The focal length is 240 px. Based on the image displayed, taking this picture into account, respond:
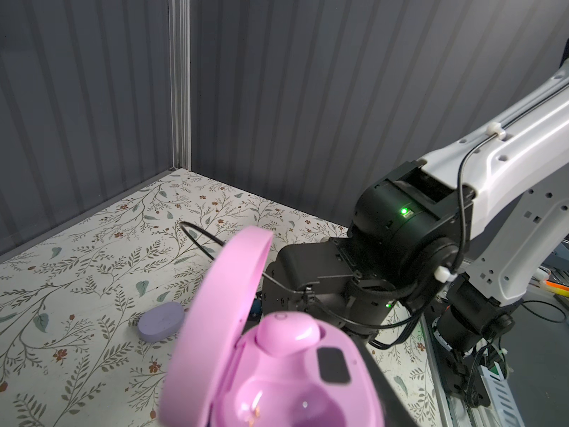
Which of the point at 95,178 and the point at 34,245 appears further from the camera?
the point at 95,178

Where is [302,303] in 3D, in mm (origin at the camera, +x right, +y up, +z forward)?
(13, -59, 168)

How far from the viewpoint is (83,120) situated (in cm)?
48.6

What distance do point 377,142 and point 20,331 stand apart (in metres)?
0.725

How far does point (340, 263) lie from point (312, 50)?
548 millimetres

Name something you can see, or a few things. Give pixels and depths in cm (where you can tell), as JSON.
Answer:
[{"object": "shut lavender case", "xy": [160, 320], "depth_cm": 34.8}, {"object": "charging case", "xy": [286, 369]}]

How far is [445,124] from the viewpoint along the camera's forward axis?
55.0 cm

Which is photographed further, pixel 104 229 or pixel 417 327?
pixel 104 229

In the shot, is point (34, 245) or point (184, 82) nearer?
point (34, 245)

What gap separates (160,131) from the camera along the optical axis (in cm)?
68.9

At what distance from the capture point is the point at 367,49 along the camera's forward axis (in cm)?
53.1

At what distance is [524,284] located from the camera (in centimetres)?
30.7

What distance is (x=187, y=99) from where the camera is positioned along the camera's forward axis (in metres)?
0.702

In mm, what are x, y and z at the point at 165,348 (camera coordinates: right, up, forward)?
(-166, -179, 346)

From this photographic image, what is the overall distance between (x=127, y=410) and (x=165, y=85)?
0.663 metres

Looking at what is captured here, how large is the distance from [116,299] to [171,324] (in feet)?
0.373

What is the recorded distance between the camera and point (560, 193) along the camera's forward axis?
0.245 metres

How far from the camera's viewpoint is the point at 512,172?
0.535 feet
